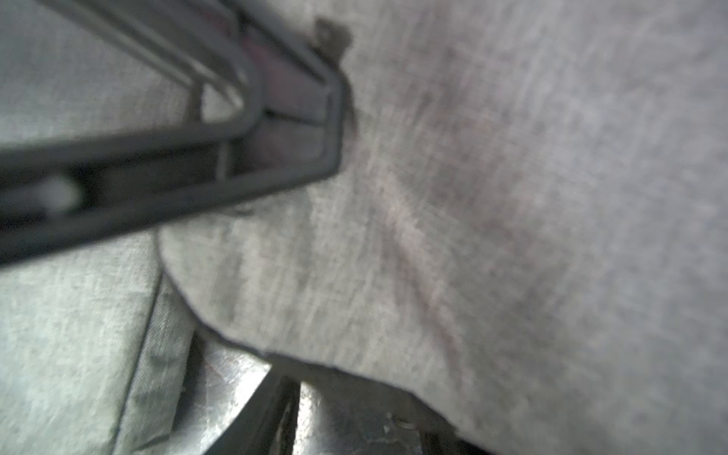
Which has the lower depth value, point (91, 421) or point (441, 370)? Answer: point (441, 370)
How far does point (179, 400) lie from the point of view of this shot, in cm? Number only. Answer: 11.1
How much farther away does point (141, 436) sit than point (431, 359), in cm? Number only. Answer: 4.2
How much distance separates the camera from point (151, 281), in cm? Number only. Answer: 9.2
